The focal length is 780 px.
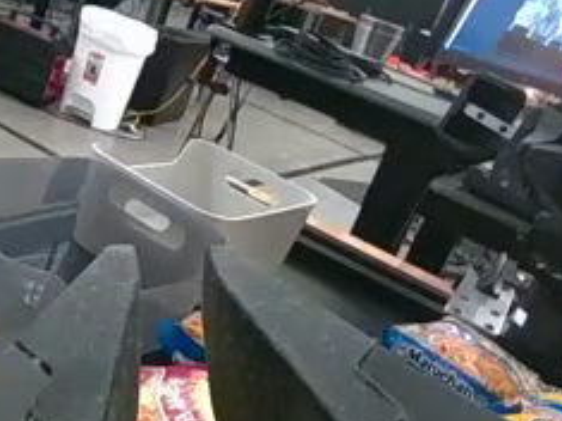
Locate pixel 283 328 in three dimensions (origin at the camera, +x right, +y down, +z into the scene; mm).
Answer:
(0, 12, 82)

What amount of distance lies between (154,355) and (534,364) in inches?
15.50

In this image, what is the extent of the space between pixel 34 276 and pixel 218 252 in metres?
0.301

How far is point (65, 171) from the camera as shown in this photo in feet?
1.899

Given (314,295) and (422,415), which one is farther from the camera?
(314,295)

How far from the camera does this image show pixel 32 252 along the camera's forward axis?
56.9cm

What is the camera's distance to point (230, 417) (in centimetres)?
9.4

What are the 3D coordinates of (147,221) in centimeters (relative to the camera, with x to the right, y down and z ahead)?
(-10.0, 0.8, 57.1)

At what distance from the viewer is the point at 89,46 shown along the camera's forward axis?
4.055 metres

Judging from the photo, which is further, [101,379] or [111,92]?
[111,92]

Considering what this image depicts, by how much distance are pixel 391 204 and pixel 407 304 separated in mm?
445

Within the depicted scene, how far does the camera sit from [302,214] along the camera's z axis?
0.696 metres

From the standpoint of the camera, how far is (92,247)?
0.602 m

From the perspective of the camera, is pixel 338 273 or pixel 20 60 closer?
pixel 338 273

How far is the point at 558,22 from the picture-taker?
4.076ft

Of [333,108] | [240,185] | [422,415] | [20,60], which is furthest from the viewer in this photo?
[20,60]

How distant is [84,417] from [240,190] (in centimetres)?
66.1

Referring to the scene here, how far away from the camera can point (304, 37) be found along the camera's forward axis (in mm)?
1352

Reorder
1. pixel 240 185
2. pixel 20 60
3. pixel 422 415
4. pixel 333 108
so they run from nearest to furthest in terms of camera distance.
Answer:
pixel 422 415 → pixel 240 185 → pixel 333 108 → pixel 20 60

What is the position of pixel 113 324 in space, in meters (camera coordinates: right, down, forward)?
(-0.017, 0.012, 0.079)

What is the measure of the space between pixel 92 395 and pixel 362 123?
1158mm

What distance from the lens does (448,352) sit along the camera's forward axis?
628 millimetres

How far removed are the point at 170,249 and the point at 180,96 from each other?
403.9cm
